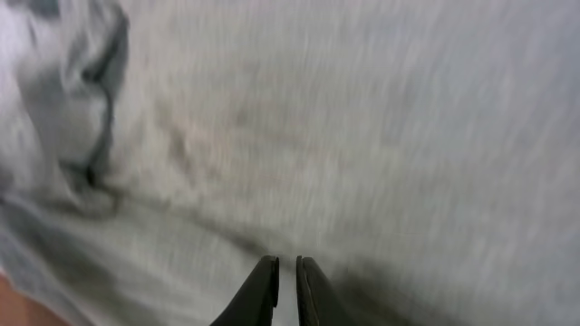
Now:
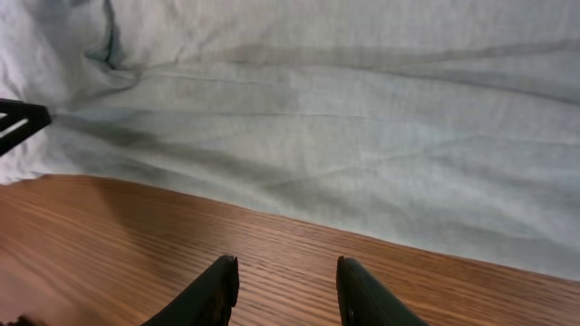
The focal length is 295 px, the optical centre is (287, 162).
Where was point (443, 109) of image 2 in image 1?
out of view
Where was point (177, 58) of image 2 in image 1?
[168, 199]
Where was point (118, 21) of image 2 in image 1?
[115, 130]
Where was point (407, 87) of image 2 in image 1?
out of view
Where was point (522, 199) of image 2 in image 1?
out of view
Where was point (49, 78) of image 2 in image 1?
[18, 158]
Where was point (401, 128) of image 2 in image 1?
out of view
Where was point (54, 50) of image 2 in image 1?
[36, 132]
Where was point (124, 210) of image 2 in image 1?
out of view
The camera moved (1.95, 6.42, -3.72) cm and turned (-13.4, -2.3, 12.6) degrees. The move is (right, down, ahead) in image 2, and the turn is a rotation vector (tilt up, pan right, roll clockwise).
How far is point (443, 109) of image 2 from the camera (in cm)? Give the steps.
Same point in image 1: out of view, so can't triangulate
Estimated depth ~ 12.6 cm
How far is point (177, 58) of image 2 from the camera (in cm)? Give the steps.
Same point in image 1: (168, 199)
Lens distortion: small
Without the rotation = (168, 199) rotated by (13.4, 2.3, -12.6) degrees = (186, 153)
Parallax in y = 153 - 58 = 95 px
Pixels from centre = 153 - 162 = -9 px
Depth = (focal length * move down - pixels from centre * move ahead) / parallax = (295 * 6.42 - (-9) * (-3.72)) / 95 = (1893.9 - 33.48) / 95 = 1860.42 / 95 = 19.6 cm
